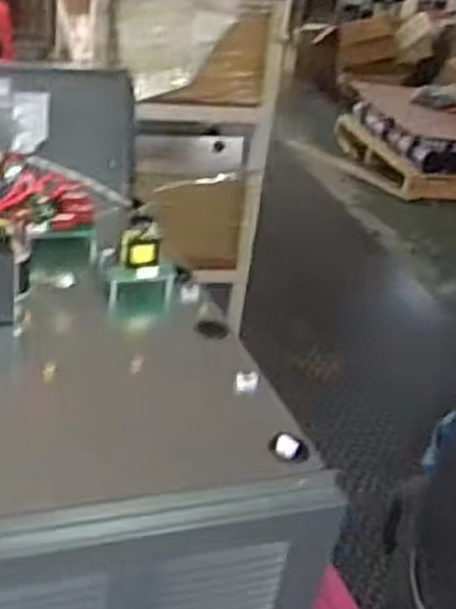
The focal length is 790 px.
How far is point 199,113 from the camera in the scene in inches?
105.39

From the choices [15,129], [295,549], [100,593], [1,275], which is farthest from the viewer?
[15,129]

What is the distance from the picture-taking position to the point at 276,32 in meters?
2.12

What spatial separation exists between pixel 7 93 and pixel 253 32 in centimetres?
167.4

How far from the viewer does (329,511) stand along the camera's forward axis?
1.771ft

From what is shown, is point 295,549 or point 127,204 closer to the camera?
point 295,549

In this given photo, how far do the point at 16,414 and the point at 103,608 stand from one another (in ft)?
0.72

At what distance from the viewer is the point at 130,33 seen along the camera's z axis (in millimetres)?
2082

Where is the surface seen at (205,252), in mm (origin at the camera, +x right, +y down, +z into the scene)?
(-76, -162, 2483)

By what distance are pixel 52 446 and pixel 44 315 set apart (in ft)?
0.40

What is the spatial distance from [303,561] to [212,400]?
0.15 m

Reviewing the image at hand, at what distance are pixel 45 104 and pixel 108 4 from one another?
4.116 feet

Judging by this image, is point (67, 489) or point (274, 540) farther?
point (67, 489)

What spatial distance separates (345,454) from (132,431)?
2.20 metres

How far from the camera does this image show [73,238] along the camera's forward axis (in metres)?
0.81

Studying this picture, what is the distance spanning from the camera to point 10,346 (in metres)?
0.67

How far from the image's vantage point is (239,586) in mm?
559

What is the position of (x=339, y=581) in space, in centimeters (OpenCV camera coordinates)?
(22.7, 57.1, 165.3)

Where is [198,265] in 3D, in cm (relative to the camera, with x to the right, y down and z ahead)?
(-9.7, -12.2, 252.5)

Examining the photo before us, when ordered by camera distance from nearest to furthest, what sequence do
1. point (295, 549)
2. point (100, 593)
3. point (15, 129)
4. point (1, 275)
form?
point (100, 593)
point (295, 549)
point (1, 275)
point (15, 129)

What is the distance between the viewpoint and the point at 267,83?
2.21 meters

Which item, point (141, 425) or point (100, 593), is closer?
point (100, 593)

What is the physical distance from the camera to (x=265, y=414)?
0.64m
